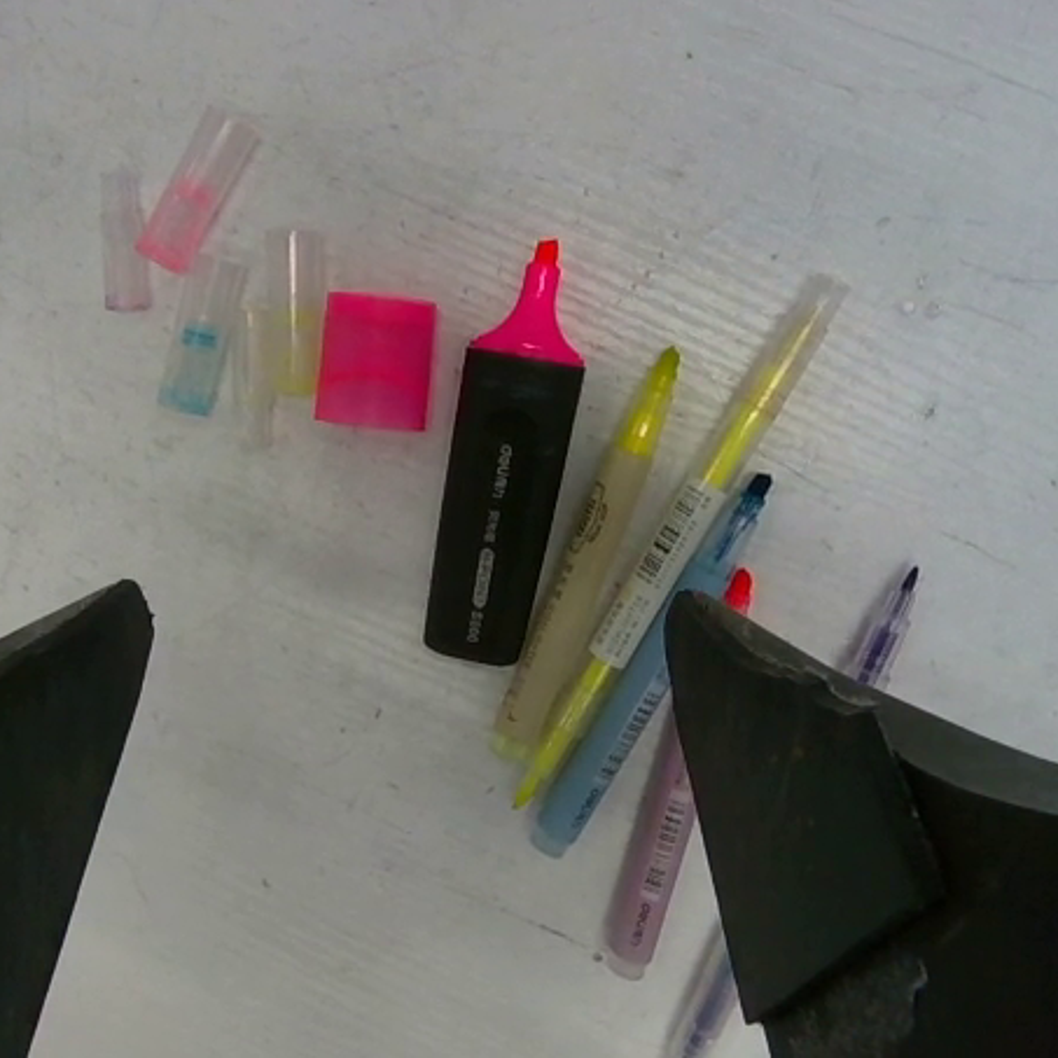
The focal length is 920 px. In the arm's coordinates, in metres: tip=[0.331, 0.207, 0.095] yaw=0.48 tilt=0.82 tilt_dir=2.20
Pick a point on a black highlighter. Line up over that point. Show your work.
Black highlighter: at (500, 510)
Spot straight below the gripper: (458, 558)
Gap right in the image ≈ 0.010 m
Gap up in the image ≈ 0.011 m
Image right, in the arm's axes = (cos(yaw), sin(yaw)) = (cos(0.48), sin(0.48)) = (0.887, 0.462)
Image up, in the arm's axes = (-sin(yaw), cos(yaw)) = (-0.462, 0.887)
Move = gap right × image right + gap up × image up = 0.010 × (0.887, 0.462) + 0.011 × (-0.462, 0.887) = (0.004, 0.014) m
Target = tip + move = (0.331, 0.207) + (0.004, 0.014) = (0.335, 0.221) m
Distance to move = √(0.004² + 0.014²) = 0.015 m
Already lined up (within 0.02 m)? 0.015 < 0.02, so yes
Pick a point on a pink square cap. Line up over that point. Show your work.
Pink square cap: at (374, 358)
Spot straight below the gripper: (458, 558)
Gap right in the image ≈ -0.020 m
Gap up in the image ≈ 0.046 m
Image right, in the arm's axes = (cos(yaw), sin(yaw)) = (cos(0.48), sin(0.48)) = (0.887, 0.462)
Image up, in the arm's axes = (-sin(yaw), cos(yaw)) = (-0.462, 0.887)
Move = gap right × image right + gap up × image up = -0.020 × (0.887, 0.462) + 0.046 × (-0.462, 0.887) = (-0.039, 0.032) m
Target = tip + move = (0.331, 0.207) + (-0.039, 0.032) = (0.292, 0.239) m
Distance to move = √((-0.039)² + 0.032²) = 0.050 m
Already lined up (within 0.02 m)? 0.050 ≥ 0.02, so no
